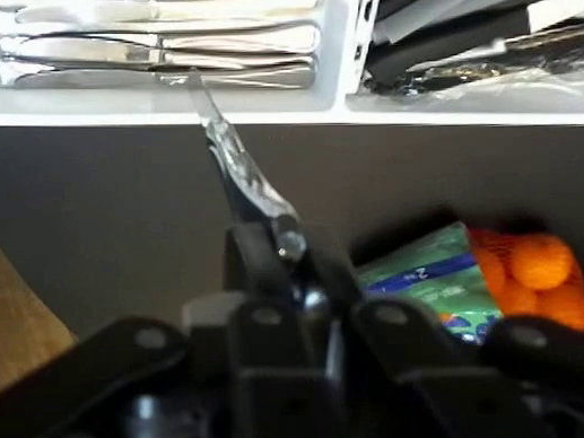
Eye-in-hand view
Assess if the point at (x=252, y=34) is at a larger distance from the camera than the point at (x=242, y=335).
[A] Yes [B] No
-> A
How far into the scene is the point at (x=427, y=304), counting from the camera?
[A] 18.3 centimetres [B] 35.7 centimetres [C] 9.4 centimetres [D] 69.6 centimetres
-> D
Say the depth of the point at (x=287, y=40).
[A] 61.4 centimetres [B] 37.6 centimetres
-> A
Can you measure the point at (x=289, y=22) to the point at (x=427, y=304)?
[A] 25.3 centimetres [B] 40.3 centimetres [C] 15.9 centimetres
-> A
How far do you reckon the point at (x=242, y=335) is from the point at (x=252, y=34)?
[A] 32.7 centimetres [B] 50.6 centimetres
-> B
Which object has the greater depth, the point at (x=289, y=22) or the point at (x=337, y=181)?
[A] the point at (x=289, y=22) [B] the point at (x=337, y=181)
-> B
